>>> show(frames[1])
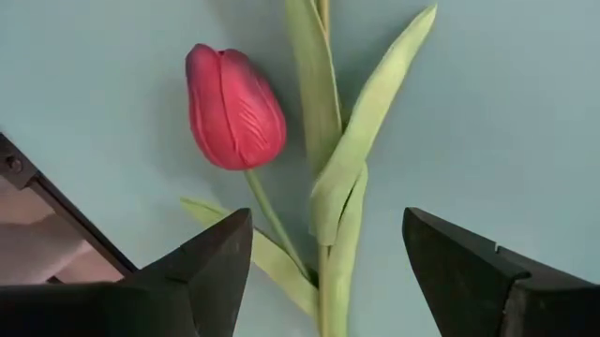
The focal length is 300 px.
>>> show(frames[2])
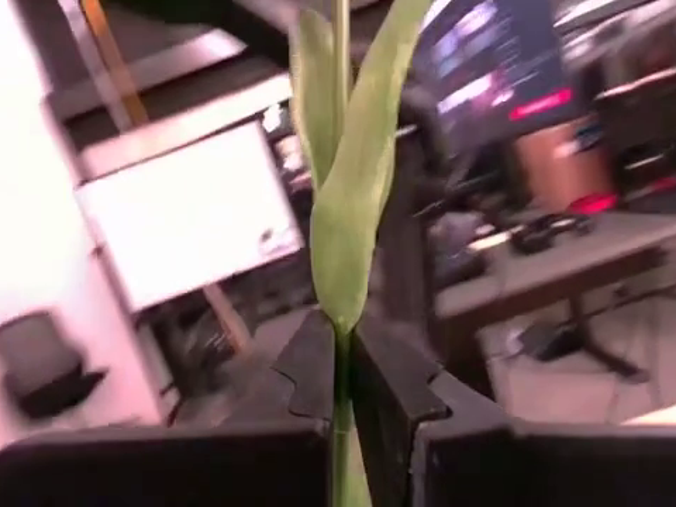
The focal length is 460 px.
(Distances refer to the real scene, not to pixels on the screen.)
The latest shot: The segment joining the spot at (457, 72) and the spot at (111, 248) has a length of 257 cm.
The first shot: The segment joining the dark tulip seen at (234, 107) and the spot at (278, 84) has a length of 3 cm.
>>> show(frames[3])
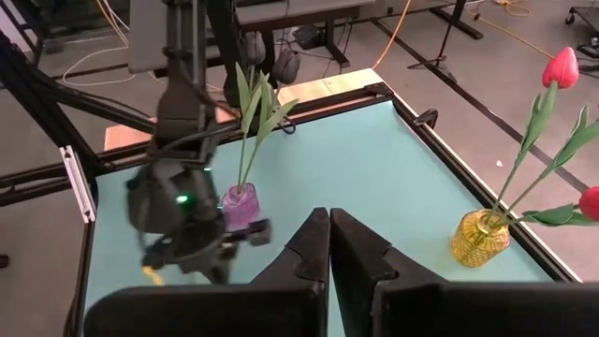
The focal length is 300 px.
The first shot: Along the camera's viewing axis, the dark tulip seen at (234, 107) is 10 cm out.
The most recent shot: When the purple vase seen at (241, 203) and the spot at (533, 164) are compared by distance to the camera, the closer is the purple vase seen at (241, 203).
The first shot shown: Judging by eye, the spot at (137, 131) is 14 cm from the camera.
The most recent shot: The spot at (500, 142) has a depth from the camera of 197 cm.
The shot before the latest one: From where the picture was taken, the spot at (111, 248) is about 285 cm away.
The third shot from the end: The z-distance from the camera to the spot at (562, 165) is 12 cm.
